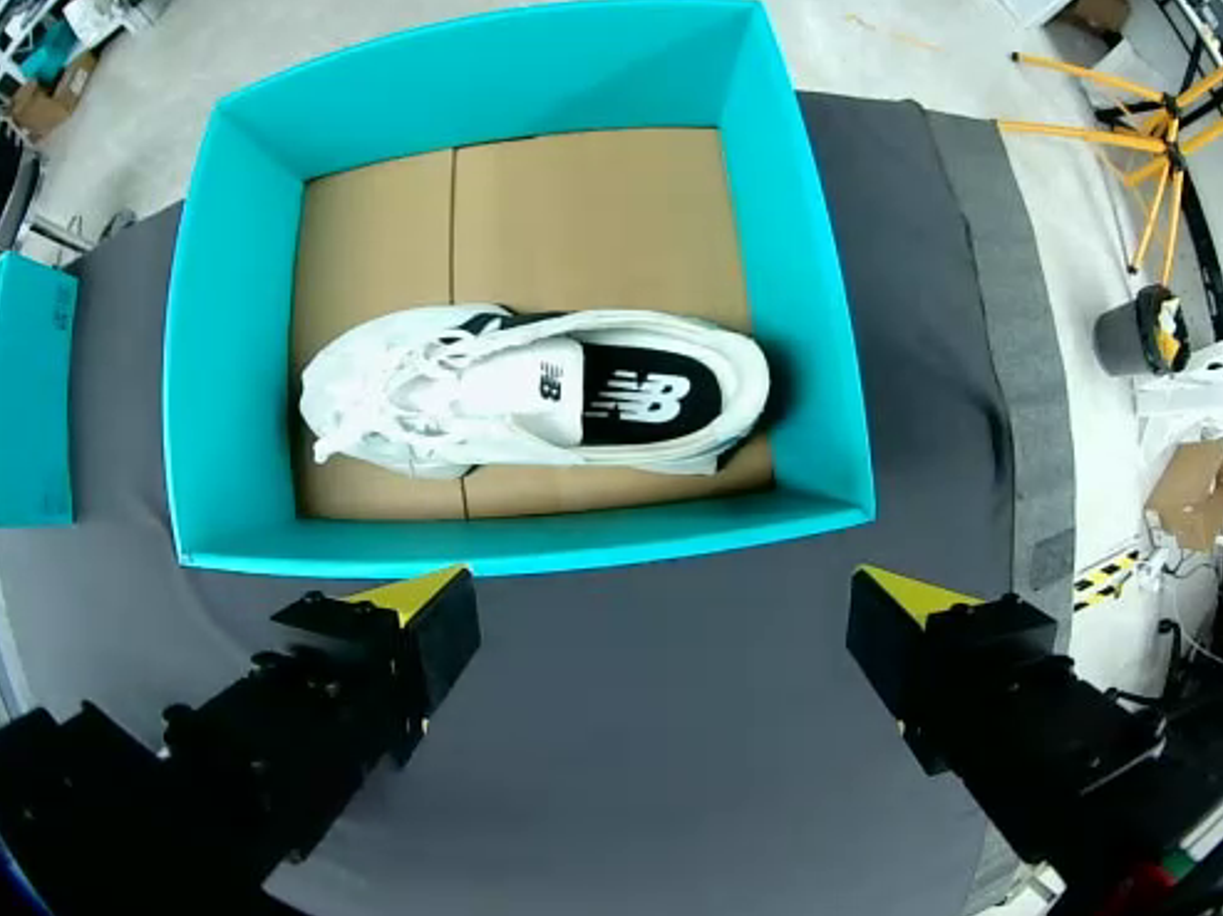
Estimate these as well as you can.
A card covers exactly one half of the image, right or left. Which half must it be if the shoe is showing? right
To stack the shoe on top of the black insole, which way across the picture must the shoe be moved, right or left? right
